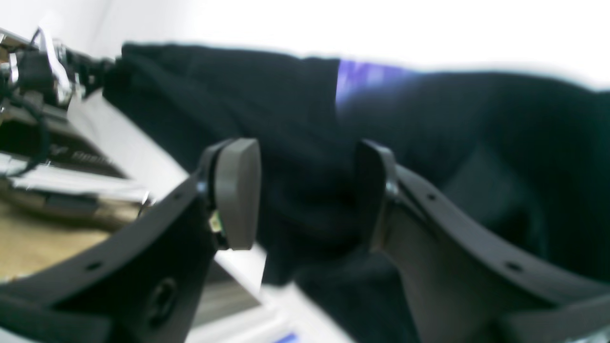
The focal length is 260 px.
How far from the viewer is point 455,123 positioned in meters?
0.188

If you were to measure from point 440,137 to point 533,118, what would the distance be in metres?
0.055

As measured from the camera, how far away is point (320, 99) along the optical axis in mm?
231

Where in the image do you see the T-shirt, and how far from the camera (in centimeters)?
(287, 118), 23.2 centimeters

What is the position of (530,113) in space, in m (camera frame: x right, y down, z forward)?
(0.148, -0.038, 0.170)

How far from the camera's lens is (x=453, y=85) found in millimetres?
190

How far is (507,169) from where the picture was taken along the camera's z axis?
0.176 metres

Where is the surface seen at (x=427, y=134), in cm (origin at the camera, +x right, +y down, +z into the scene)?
(9.1, -2.8, 19.5)

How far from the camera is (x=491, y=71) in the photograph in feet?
0.597

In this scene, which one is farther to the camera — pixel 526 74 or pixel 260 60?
pixel 260 60

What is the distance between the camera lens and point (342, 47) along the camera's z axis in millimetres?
246

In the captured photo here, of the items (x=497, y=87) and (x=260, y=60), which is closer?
(x=497, y=87)

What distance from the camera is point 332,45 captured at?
0.828ft

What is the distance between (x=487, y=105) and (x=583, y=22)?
0.244ft

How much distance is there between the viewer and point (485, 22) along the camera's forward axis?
192 mm

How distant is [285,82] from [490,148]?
171 millimetres

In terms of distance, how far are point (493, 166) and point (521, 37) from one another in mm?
92
